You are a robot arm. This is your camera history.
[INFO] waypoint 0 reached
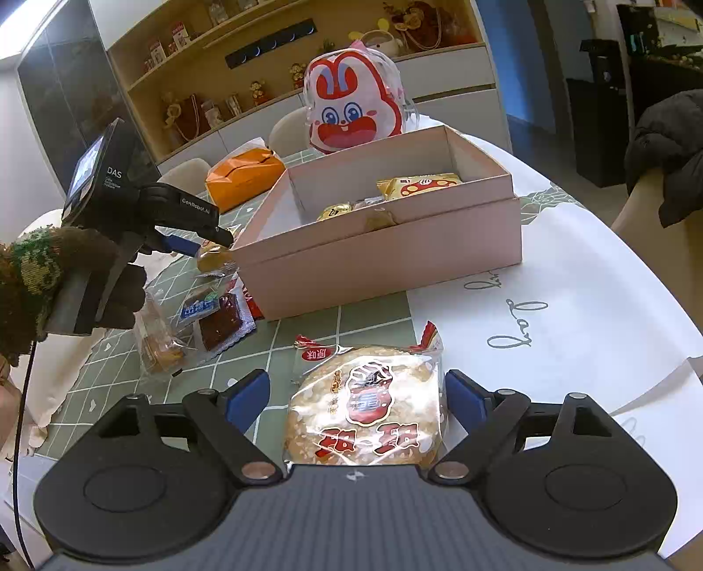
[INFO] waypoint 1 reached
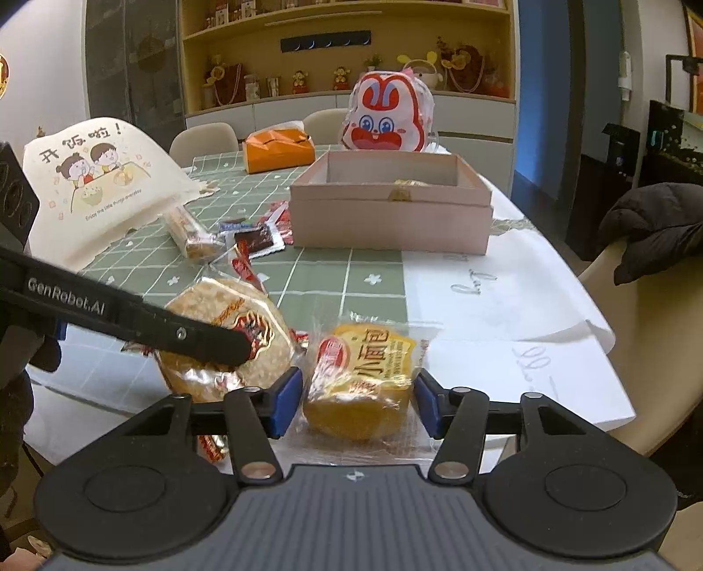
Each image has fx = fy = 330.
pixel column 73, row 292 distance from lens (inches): 3.3
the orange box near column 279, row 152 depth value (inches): 25.5
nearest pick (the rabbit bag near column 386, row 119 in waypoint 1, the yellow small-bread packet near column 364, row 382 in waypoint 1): yellow small-bread packet
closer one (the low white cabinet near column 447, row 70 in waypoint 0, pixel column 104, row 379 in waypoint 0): pixel column 104, row 379 in waypoint 0
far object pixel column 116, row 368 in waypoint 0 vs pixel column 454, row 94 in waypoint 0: pixel column 454, row 94 in waypoint 0
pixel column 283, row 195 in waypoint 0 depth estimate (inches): 13.5
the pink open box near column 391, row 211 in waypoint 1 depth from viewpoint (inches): 12.0
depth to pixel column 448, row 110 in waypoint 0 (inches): 47.7
